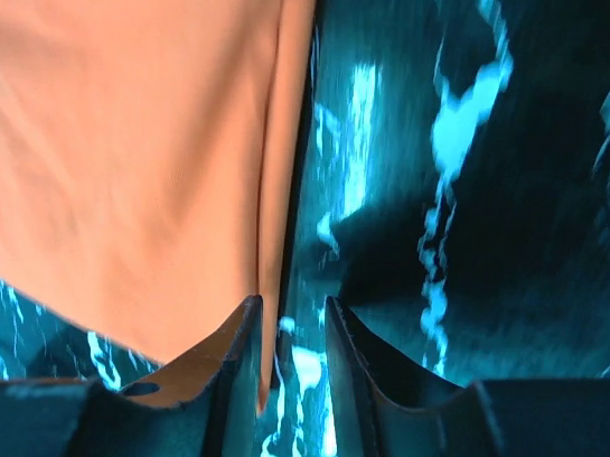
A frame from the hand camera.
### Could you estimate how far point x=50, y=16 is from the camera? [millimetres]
152

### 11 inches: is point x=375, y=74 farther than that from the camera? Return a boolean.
false

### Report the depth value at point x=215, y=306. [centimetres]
17.0

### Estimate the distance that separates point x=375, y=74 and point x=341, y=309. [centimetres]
6.5

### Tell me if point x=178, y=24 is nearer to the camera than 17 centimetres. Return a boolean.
true

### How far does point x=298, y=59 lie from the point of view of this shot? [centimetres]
12.3

